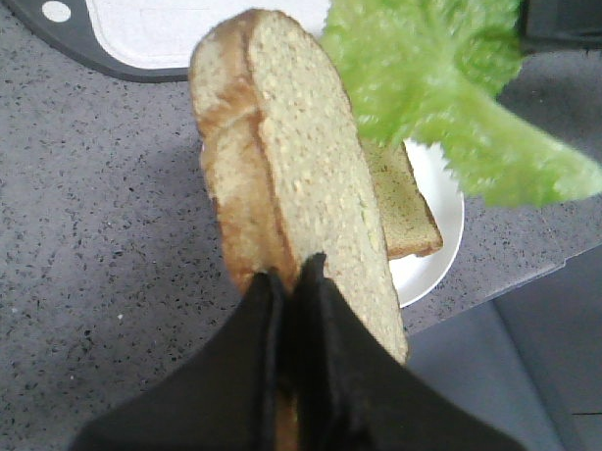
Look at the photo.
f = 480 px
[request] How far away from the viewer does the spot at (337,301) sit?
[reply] The spot at (337,301) sits 4.2 in from the camera.
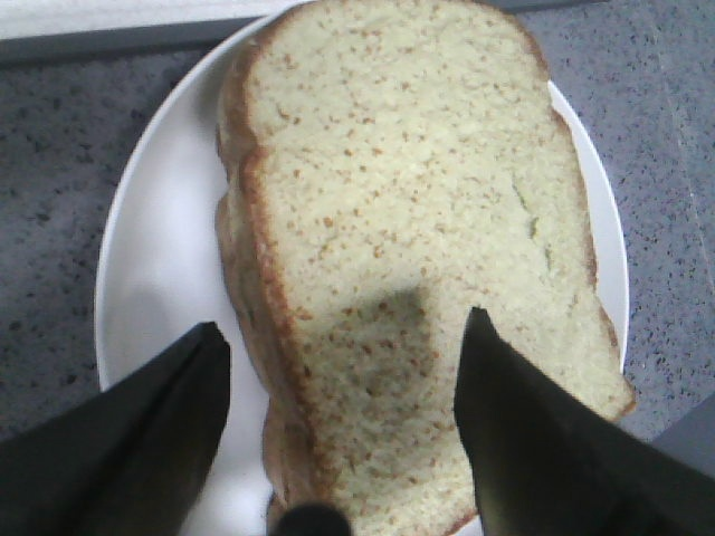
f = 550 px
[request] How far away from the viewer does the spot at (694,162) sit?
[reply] The spot at (694,162) sits 10.7 in from the camera.
